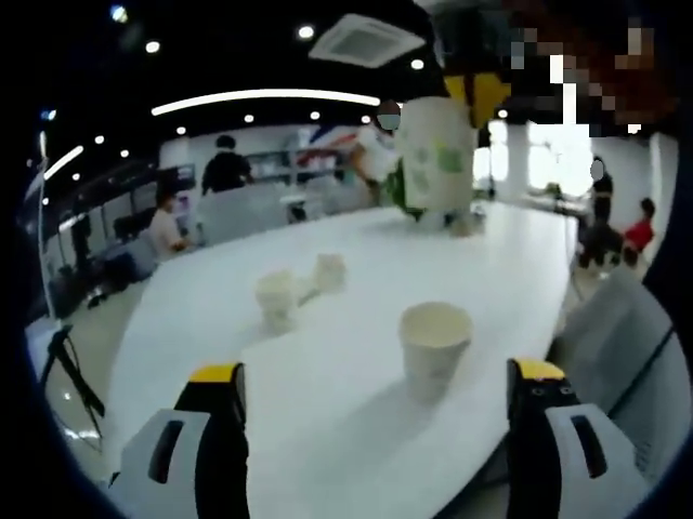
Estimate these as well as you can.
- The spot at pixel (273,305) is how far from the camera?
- The distance from the camera to the spot at pixel (273,305) is 323 mm.
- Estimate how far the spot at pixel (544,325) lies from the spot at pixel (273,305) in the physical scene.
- The vector from the spot at pixel (273,305) to the spot at pixel (544,325) has a length of 446 mm.
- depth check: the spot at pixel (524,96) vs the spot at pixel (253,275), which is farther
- Comparing the spot at pixel (253,275) and the spot at pixel (524,96), the more distant object is the spot at pixel (524,96).
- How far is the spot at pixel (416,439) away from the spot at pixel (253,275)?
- The Euclidean distance from the spot at pixel (416,439) to the spot at pixel (253,275) measures 560 mm.
